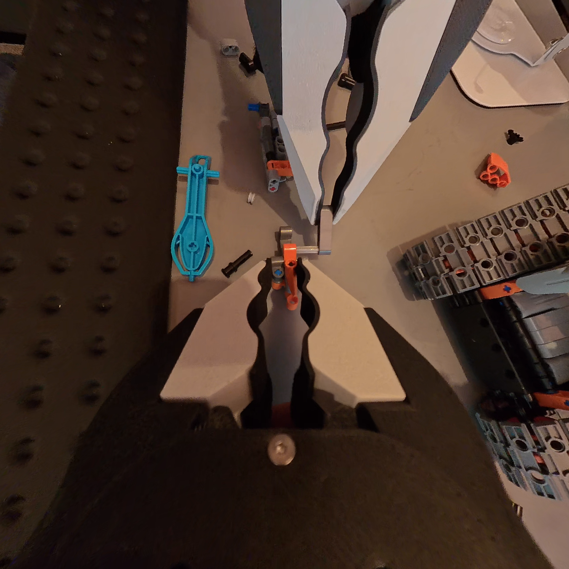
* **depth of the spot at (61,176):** 13.9 centimeters
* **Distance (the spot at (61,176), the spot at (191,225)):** 7.4 centimeters
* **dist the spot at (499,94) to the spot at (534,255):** 25.3 centimeters
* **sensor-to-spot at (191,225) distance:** 16.1 centimeters
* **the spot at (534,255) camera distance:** 13.2 centimeters
